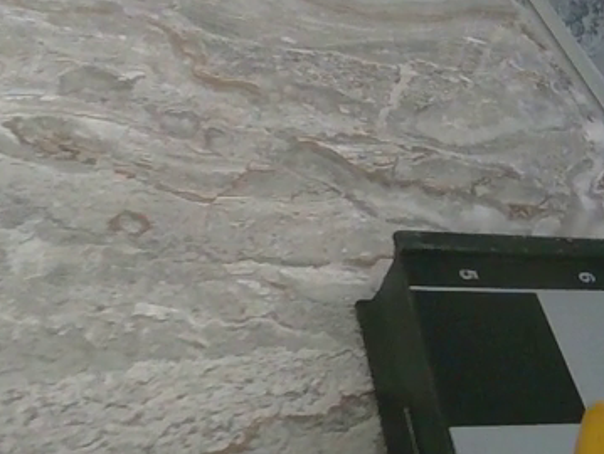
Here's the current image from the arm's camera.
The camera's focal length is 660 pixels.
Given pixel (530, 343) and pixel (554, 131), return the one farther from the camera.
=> pixel (554, 131)
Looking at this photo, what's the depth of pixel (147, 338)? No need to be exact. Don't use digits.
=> twenty-one centimetres
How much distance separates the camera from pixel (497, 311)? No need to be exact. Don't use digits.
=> nineteen centimetres
